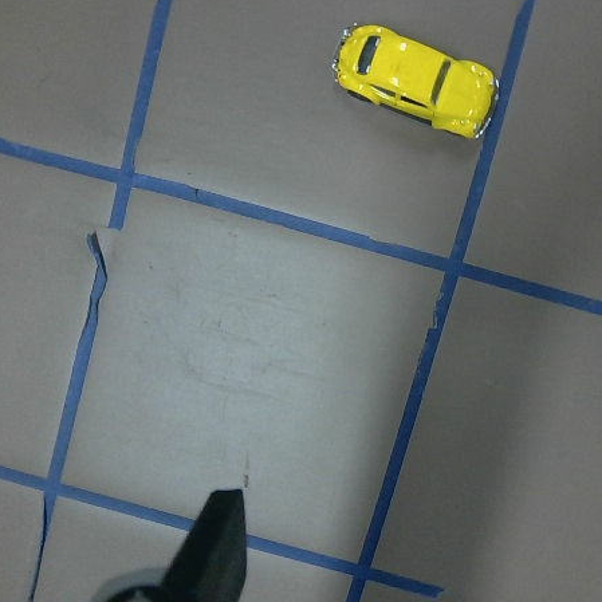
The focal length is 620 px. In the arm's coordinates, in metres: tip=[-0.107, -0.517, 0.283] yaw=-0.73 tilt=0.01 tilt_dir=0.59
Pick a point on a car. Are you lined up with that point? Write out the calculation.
Car: pixel (385, 69)
Where the gripper would land: (398, 325)
Offset right in the picture: about -0.008 m
Offset up in the picture: about 0.173 m
Picture right, in the arm's axes = (cos(yaw), sin(yaw)) = (cos(-0.73), sin(-0.73)) = (0.745, -0.667)
Picture up, in the arm's axes = (-sin(yaw), cos(yaw)) = (0.667, 0.745)
Move = offset right * picture right + offset up * picture up = -0.008 * (0.745, -0.667) + 0.173 * (0.667, 0.745) = (0.109, 0.134) m
New position = tip + move = (-0.107, -0.517) + (0.109, 0.134) = (0.002, -0.383) m
Length of the move = sqrt(0.109^2 + 0.134^2) = 0.173 m
Lined up (within 0.02 m)? 0.173 >= 0.02, so no
